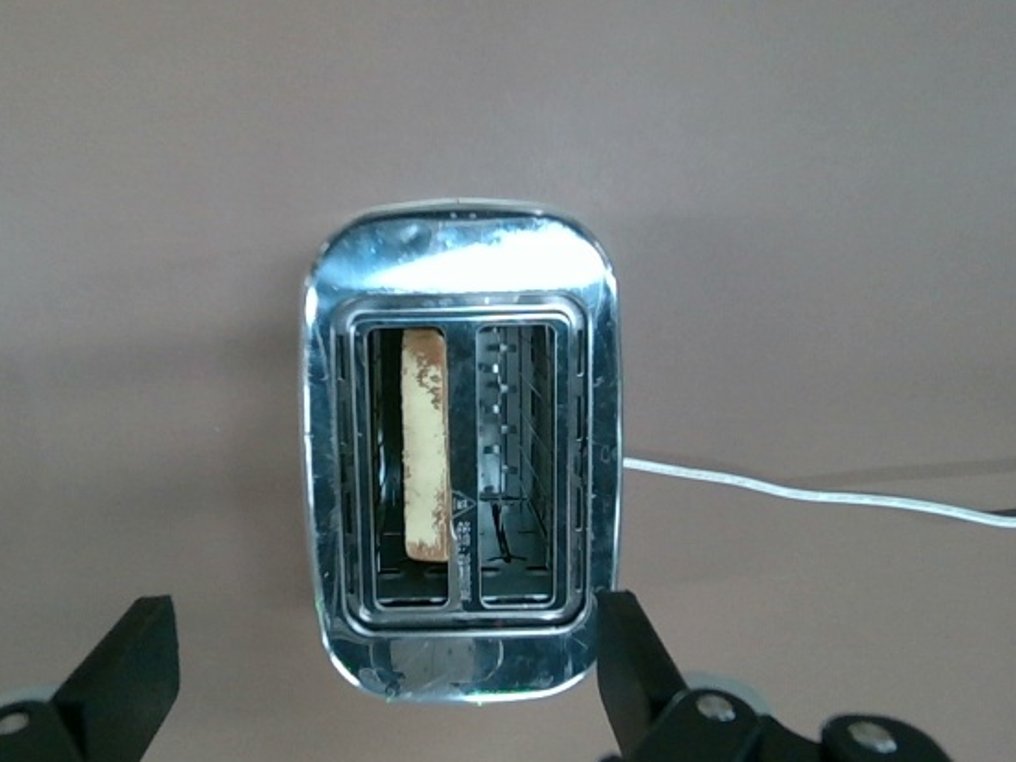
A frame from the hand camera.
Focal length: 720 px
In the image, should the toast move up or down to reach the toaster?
Up

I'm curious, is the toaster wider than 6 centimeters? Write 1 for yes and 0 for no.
1

